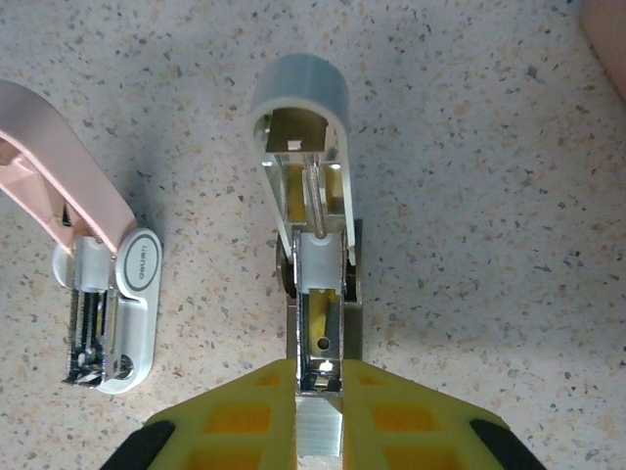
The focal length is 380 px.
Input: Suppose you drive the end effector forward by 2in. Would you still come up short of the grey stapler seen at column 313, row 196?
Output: no
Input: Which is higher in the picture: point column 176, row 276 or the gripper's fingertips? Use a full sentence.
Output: In the picture, point column 176, row 276 appears higher than the gripper's fingertips.
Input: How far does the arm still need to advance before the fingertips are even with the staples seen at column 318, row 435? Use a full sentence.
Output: Only counting the approach direction, the staples seen at column 318, row 435 is forward of the fingertip plane by 11mm.
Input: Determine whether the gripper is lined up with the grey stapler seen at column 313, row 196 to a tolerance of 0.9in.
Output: no
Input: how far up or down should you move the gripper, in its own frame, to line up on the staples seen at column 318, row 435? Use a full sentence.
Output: The TCP, moving up or down in the gripper frame to center on the staples seen at column 318, row 435, needs to go 35mm down.
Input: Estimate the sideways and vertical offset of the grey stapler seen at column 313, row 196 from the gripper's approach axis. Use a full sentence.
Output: The in-plane displacement from the gripper axis to the grey stapler seen at column 313, row 196 amounts to 2mm to the left and 37mm up.
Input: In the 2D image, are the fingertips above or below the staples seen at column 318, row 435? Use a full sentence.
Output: In the 2D image, the fingertips are above the staples seen at column 318, row 435.
